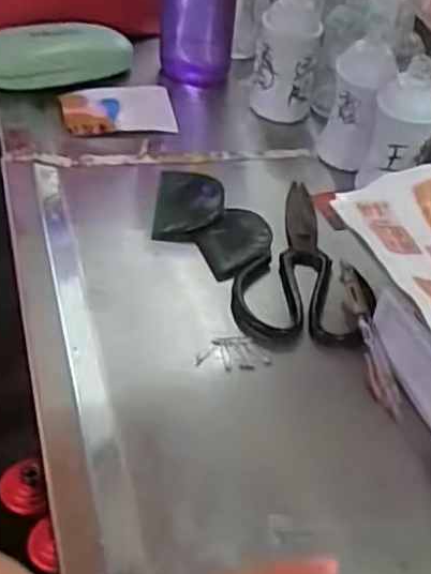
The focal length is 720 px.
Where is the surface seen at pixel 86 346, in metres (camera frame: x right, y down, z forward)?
(-0.084, 0.041, 0.484)

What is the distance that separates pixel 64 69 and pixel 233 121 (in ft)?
0.534

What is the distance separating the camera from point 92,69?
2.358 ft

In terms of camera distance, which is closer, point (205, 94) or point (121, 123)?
point (121, 123)

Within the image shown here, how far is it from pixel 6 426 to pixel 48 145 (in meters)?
0.488

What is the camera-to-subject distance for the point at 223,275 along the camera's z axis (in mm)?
553

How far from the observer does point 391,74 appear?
607 millimetres

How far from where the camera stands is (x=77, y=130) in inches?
26.49

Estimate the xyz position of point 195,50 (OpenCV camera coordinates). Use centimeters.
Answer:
(-1.7, -24.0, 79.7)

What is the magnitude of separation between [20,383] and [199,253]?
562 millimetres

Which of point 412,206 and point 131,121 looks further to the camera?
point 131,121

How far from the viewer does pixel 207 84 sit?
0.750 meters

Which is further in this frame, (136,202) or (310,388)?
(136,202)

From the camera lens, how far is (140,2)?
0.764 m

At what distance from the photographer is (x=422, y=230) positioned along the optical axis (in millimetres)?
521

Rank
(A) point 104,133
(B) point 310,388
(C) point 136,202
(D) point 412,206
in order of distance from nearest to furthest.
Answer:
(B) point 310,388 < (D) point 412,206 < (C) point 136,202 < (A) point 104,133

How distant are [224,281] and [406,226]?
0.141m

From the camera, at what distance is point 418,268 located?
1.610ft

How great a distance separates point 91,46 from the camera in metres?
0.718

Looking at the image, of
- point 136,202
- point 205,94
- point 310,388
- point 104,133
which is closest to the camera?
point 310,388

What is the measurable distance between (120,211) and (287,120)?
21.8cm

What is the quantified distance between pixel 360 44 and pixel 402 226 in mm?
186

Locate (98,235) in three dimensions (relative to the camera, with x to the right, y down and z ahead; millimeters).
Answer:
(-89, -37, 582)
